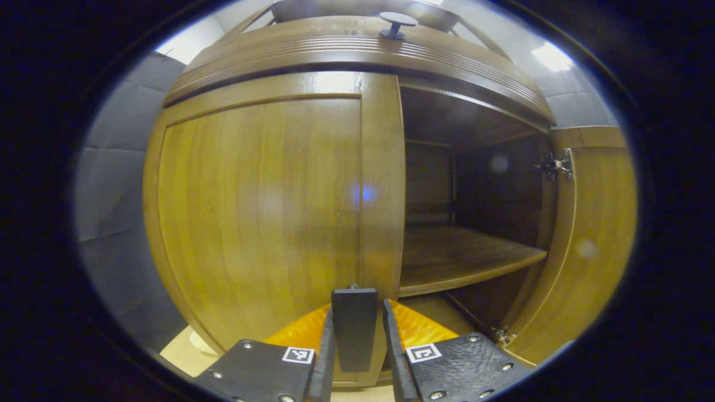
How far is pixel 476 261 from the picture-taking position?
23.7cm

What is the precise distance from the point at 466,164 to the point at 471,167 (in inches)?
1.22

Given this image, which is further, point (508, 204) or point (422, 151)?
point (422, 151)

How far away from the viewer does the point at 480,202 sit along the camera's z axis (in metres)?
0.469

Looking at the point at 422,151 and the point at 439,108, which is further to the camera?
the point at 422,151

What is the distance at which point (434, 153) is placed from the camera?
0.581 metres

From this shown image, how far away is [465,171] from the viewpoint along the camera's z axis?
1.781ft

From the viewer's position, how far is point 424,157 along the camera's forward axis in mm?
576

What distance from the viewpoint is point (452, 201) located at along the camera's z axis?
60.5 centimetres

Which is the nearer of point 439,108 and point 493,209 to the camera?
point 439,108

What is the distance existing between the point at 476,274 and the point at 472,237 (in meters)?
0.226

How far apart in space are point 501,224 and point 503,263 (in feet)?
0.703

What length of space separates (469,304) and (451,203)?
1.278 ft

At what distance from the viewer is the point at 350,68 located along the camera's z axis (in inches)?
6.79

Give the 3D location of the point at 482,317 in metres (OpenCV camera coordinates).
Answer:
(0.349, 0.356, 0.340)

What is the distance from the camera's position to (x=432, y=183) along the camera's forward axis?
1.934ft

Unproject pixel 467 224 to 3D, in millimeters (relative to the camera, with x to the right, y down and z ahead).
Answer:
(349, 80, 523)
